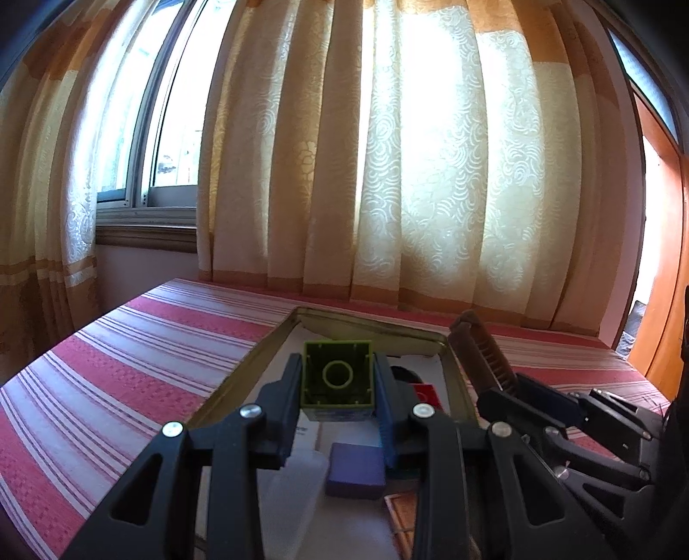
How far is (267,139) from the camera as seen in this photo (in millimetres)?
395

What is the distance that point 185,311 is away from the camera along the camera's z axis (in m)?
0.372

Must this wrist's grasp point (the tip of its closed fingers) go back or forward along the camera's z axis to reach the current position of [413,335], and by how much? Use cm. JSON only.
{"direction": "forward", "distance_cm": 18.6}

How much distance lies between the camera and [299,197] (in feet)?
1.446

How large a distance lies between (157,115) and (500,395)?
0.949 m

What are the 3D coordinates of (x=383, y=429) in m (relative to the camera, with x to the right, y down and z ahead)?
(0.016, 0.047, 0.082)

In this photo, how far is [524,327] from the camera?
505 millimetres

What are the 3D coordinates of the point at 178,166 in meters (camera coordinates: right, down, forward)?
(-0.472, -0.383, 0.614)

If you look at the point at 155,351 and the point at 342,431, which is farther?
the point at 155,351

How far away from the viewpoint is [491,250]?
0.462 meters

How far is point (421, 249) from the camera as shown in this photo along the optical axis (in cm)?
48.0

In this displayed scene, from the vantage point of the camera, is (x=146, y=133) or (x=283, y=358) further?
(x=146, y=133)

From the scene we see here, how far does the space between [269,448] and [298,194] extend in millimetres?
435

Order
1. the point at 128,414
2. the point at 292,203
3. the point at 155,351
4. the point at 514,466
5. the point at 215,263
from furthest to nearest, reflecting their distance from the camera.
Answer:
the point at 215,263 → the point at 292,203 → the point at 155,351 → the point at 128,414 → the point at 514,466

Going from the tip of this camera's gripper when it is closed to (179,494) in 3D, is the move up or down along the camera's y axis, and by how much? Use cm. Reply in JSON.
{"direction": "down", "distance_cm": 1.7}

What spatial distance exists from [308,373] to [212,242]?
0.480 metres

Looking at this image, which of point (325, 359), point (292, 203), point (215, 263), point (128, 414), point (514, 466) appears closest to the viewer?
point (514, 466)

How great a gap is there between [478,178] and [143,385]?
0.571m

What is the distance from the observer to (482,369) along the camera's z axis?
0.125 m

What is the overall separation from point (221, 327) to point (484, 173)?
1.665 ft

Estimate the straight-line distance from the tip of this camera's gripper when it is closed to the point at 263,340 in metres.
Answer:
0.134

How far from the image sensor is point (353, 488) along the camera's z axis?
135mm

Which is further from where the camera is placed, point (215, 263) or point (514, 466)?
point (215, 263)

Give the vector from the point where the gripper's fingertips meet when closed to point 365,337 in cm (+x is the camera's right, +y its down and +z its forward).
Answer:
(3.7, 2.0, 20.1)

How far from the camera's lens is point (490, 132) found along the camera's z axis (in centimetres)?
37.6

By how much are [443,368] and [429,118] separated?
43.0cm

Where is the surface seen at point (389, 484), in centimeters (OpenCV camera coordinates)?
(3.8, 13.8, 15.2)
